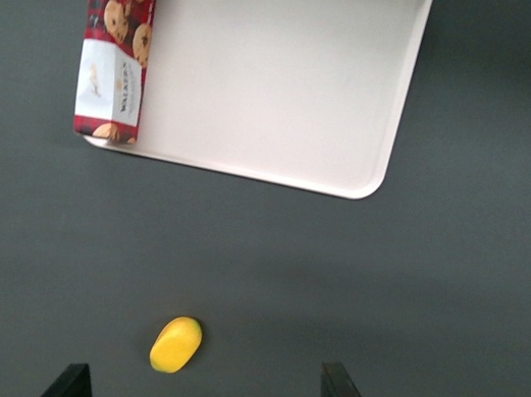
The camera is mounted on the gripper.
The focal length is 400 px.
Specify the displacement of the fingertips to the tray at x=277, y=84, resolved along the gripper's left-right, up-down and forward-back axes.
Answer:
0.068 m to the right / 0.179 m up / 0.335 m forward.
